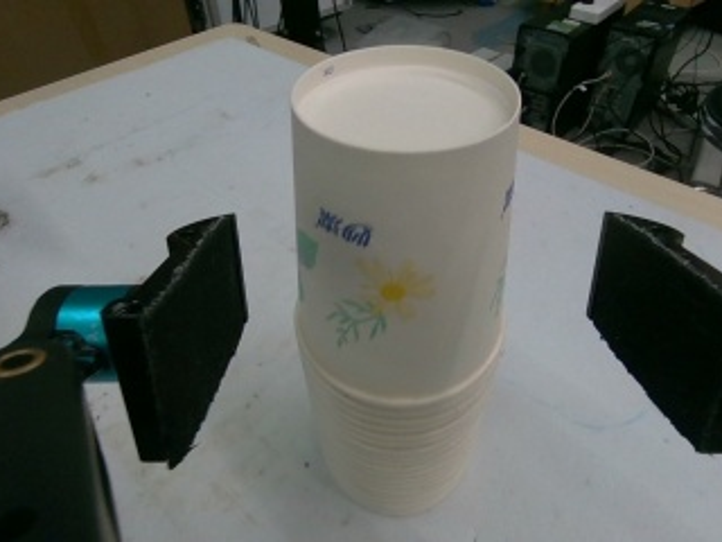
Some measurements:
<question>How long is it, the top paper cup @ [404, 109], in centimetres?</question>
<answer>9.8 cm</answer>
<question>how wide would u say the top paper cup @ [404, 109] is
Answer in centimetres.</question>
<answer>5.2 cm</answer>
